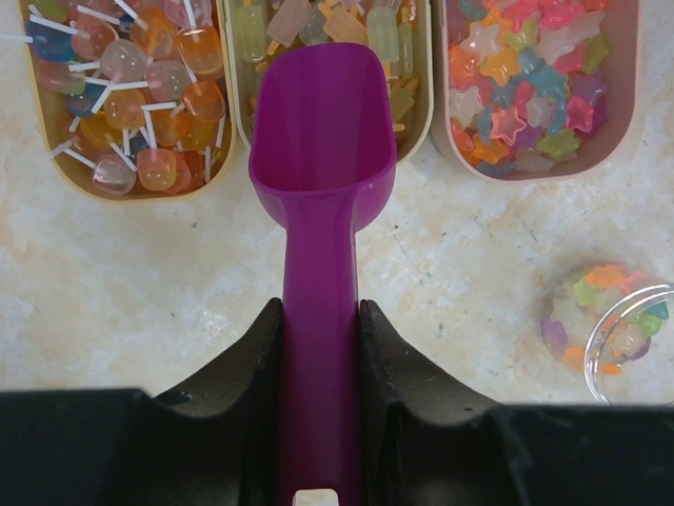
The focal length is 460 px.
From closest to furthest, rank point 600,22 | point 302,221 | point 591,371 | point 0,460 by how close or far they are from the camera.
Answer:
point 0,460
point 302,221
point 600,22
point 591,371

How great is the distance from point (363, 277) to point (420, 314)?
0.154 feet

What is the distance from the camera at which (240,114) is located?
231mm

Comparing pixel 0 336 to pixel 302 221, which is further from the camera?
pixel 0 336

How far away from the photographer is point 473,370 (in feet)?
1.05

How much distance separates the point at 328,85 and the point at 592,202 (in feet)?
0.63

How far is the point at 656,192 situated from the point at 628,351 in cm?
10.4

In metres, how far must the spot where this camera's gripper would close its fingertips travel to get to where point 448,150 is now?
0.14

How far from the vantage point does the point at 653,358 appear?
12.76 inches

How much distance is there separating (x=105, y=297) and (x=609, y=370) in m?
0.34

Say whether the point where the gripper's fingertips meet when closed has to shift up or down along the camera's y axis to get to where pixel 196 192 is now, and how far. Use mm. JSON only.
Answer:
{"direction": "up", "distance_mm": 52}

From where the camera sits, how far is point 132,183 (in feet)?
0.81

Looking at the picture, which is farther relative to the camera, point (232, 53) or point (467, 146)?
point (467, 146)

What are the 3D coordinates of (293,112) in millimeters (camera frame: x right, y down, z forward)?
(-20, -65, 210)

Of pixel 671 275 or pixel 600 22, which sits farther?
pixel 671 275

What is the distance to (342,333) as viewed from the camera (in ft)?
0.40

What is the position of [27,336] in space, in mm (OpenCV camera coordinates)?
(-212, 57, 303)

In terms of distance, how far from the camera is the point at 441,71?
232 millimetres

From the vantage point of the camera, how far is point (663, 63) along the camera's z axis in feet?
0.90

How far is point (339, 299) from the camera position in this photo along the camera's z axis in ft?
0.42

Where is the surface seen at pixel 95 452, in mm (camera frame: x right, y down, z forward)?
(-17, 14, 31)

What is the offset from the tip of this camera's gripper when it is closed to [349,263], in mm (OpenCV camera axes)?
(8, -16, -11)

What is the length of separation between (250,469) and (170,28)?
22.5 centimetres

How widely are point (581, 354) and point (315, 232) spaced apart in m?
0.24

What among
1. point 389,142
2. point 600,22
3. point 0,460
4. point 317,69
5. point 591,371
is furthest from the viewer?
point 591,371

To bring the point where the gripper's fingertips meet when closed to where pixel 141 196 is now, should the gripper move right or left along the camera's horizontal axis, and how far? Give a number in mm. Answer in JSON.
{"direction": "left", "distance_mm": 102}

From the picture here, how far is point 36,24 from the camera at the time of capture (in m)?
0.21
